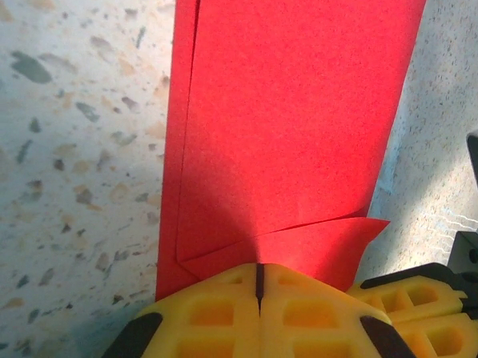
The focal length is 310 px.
> Estimate how far from the lens the red sheet at column 291, row 63 is.
A: 8.0 cm B: 2.4 cm C: 4.4 cm D: 1.3 cm
A: 8.0 cm
> what correction lines the end effector up with the red sheet at column 291, row 63? horizontal and vertical
A: right by 0.7 cm, then up by 6.0 cm B: right by 0.7 cm, then down by 6.0 cm
A: right by 0.7 cm, then up by 6.0 cm
